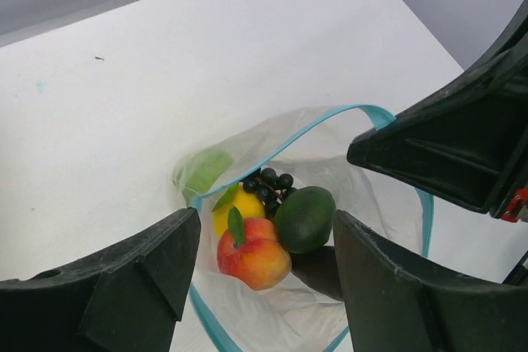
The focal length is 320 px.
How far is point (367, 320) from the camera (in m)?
0.091
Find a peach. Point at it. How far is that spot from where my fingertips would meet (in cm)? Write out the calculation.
Where the fingertips would meet: at (264, 215), depth ≈ 14.9 cm
Peach: at (256, 262), depth ≈ 31.9 cm
Ahead = object depth - fingertip depth = 31.9 - 14.9 = 17.0 cm
Right of the fingertips ≈ -1.4 cm
Down from the fingertips ≈ 6.6 cm
Total distance = sqrt(ahead^2 + right^2 + down^2) = sqrt(17.0^2 + (-1.4)^2 + 6.6^2) = 18.3 cm
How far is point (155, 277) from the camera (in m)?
0.097
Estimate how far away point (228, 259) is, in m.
0.330
